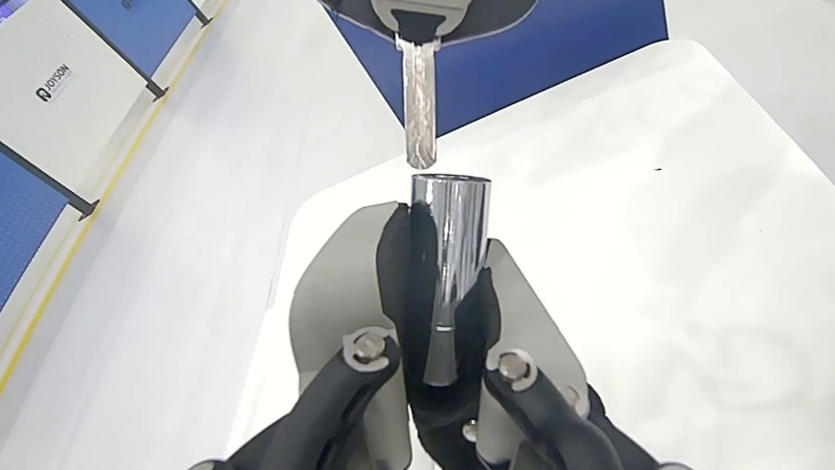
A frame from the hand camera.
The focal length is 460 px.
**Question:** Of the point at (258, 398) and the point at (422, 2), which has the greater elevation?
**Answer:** point at (422, 2)

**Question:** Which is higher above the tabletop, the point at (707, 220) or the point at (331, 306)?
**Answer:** point at (331, 306)

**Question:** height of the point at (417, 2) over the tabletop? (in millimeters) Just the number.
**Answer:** 328

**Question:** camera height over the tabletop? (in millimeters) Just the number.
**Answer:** 361

